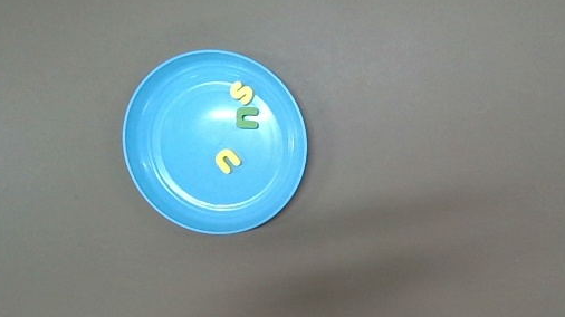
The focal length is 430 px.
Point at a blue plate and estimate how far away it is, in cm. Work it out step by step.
Location: (216, 134)
Endpoints: (123, 142), (306, 142)
Size in the image = 306 - 123 = 183 px
Physical size: about 19.8 cm
Distance = focal length * physical size / size in the image = 430 * 19.8 / 183 = 46.5 cm
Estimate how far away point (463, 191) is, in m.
0.510
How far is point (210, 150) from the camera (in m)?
0.485
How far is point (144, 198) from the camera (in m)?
0.477
